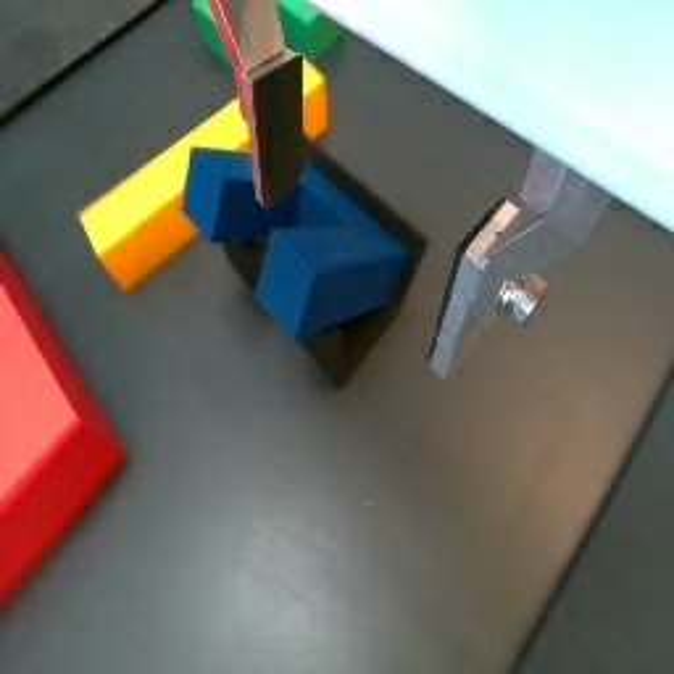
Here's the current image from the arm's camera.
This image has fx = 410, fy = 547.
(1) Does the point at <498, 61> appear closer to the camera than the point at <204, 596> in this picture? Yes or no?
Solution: Yes
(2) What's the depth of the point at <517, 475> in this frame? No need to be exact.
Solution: 10 in
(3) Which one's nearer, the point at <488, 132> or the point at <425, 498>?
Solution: The point at <425, 498>
